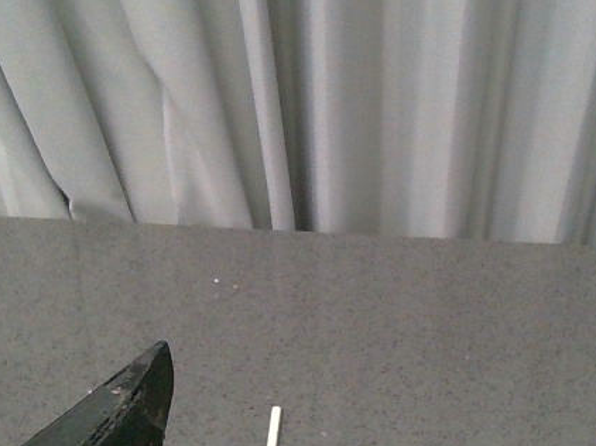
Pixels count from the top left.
Please report the left/right offset of the stick at pixel 276,411 from the gripper. Measure in mm. A rough figure will do. -> left 66
Robot, how far up or down in your own frame do you need to shift to line up with the stick at pixel 276,411 in mm? A rough figure will do. -> down 285
Along the tool's pointing axis, how far past the tip is the stick at pixel 276,411 in mm? A rough figure will do. Digits only. -> 245
